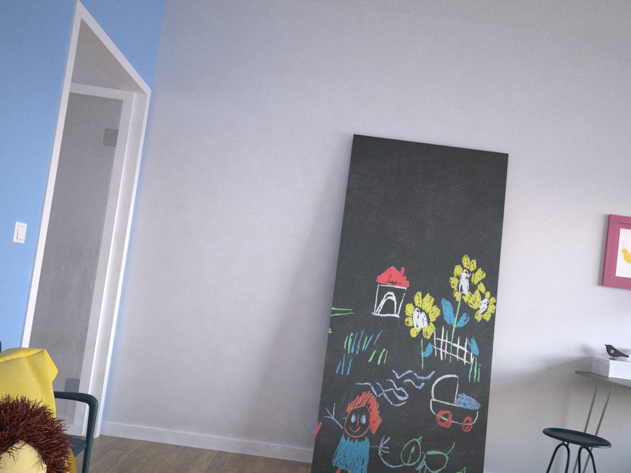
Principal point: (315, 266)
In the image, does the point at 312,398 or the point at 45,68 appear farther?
the point at 312,398

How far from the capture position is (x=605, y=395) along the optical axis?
3.29 m

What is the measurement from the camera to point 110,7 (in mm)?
2697

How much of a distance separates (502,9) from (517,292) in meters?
1.65

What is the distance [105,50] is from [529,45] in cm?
251

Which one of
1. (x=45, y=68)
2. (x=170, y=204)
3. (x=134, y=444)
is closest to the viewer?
(x=45, y=68)

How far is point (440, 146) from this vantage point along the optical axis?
3349 millimetres

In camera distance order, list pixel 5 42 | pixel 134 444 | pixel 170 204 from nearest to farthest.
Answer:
pixel 5 42 → pixel 134 444 → pixel 170 204

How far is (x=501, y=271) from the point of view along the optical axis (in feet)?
10.9

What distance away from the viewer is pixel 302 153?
3.39 meters

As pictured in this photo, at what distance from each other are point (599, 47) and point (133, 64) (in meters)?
2.83

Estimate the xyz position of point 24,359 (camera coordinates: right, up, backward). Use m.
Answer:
(-0.66, -0.21, -1.24)

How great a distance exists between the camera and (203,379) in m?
3.31

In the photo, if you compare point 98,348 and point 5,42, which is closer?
point 5,42

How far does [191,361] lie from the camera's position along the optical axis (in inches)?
131

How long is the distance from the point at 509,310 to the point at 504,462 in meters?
0.91

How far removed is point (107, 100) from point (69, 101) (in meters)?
0.22

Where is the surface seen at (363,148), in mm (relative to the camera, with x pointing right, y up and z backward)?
(296, 722, -3344)

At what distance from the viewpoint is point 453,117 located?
11.1 ft

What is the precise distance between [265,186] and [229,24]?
106 centimetres

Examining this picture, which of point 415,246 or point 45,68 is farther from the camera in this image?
point 415,246

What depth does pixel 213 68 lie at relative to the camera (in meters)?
3.42

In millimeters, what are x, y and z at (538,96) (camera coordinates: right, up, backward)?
(1386, 1059, -3396)
